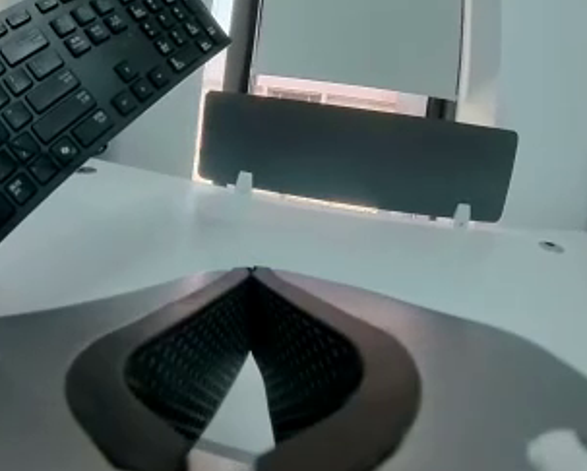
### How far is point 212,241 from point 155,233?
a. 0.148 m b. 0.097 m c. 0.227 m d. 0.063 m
b.

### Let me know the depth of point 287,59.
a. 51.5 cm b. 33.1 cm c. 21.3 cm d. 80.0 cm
d.

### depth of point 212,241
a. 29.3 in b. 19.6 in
b.

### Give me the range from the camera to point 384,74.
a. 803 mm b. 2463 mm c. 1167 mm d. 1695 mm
a.

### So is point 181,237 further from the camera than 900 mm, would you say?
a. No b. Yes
a.

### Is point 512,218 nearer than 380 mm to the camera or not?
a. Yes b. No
b.

